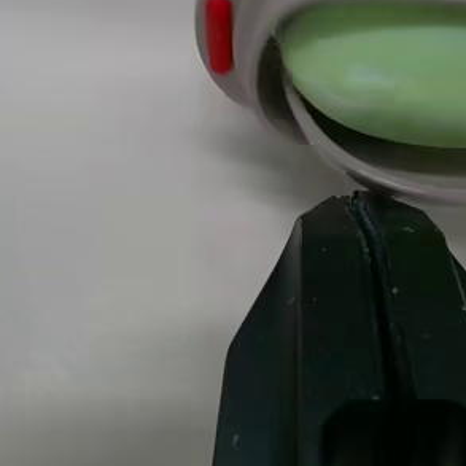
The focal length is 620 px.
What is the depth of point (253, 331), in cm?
6.8
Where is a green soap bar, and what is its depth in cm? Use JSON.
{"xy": [407, 73], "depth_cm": 8.4}
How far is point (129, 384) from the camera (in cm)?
10.3
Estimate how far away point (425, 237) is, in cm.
8.0
